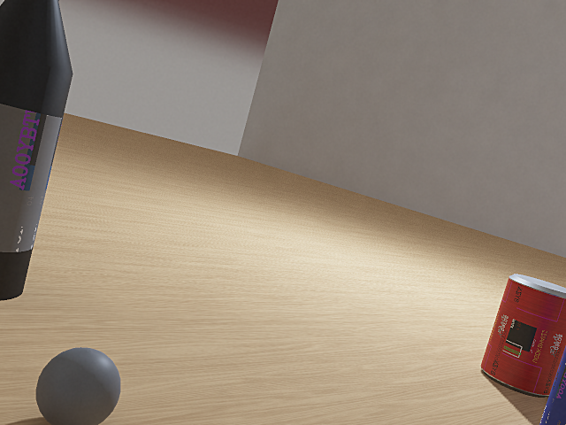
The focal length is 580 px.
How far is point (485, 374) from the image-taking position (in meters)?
0.612

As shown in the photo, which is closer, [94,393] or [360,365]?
[94,393]

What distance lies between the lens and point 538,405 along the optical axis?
0.564 m

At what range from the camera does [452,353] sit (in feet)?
2.181

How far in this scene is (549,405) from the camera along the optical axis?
1.543 ft

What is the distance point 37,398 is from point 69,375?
0.074 ft

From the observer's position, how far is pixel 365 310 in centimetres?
76.0

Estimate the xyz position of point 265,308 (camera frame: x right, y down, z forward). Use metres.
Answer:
(-0.019, 0.106, 0.639)

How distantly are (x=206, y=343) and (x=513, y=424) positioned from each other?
26.9 centimetres

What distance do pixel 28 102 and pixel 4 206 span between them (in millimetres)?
81

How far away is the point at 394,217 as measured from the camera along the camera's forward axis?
293.6 cm

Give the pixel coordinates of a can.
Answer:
(530, 335)

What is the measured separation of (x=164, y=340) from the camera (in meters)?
0.467

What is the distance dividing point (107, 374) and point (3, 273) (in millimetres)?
200

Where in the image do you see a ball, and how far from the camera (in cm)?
(78, 388), 28.8 cm

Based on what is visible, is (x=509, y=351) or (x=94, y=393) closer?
(x=94, y=393)

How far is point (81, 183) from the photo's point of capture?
1179 mm

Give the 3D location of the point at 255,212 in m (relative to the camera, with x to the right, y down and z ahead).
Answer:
(-0.073, -0.001, 1.514)

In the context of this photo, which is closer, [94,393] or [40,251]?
[94,393]
